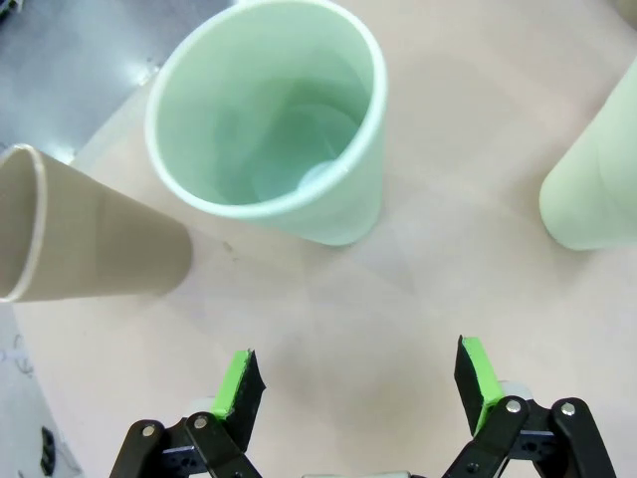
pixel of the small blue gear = Not in this picture
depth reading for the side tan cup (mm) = 169
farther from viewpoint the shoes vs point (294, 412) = Not in the image
